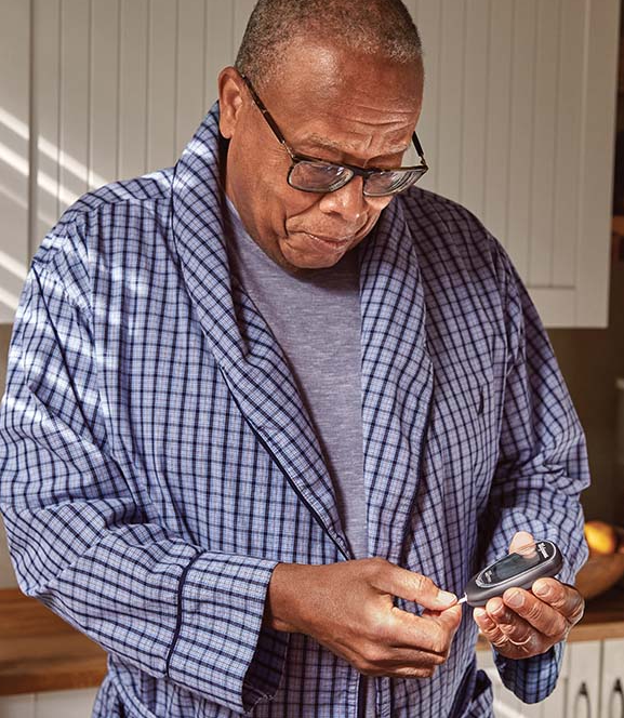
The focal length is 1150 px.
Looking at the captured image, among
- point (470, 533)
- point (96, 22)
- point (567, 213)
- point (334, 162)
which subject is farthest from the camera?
point (567, 213)

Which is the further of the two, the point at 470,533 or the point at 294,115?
the point at 470,533

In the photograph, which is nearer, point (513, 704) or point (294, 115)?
point (294, 115)

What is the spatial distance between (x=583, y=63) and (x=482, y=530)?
106 cm

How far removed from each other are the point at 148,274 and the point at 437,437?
35cm

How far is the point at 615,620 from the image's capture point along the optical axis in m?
2.04

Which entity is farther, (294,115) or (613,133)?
(613,133)

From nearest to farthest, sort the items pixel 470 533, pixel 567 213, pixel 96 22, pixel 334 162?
1. pixel 334 162
2. pixel 470 533
3. pixel 96 22
4. pixel 567 213

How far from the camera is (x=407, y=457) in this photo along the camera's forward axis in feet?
3.91

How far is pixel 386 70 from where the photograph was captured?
108 centimetres

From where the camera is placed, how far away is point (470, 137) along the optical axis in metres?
2.02

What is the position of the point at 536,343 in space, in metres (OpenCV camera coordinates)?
(0.27, -0.02, 1.41)

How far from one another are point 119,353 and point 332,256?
0.24 meters

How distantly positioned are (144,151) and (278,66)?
2.54ft

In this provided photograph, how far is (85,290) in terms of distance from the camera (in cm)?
119

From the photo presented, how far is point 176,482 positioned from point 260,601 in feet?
0.61

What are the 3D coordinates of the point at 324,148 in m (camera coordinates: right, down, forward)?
(0.01, -0.20, 1.09)

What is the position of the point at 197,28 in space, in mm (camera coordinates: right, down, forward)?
(-182, -526, 1838)

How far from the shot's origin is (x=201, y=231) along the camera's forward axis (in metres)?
1.20

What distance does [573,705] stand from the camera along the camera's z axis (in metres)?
2.02

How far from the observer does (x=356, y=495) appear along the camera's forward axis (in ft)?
3.91

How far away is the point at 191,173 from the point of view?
125 cm

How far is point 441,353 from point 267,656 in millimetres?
396
